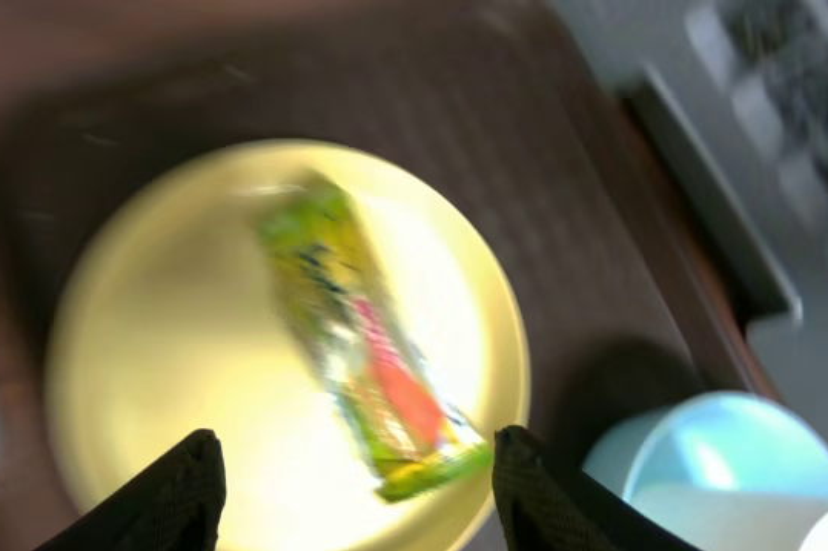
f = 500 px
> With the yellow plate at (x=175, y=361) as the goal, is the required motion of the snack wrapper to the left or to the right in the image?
left
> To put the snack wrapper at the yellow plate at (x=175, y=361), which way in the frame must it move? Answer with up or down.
up
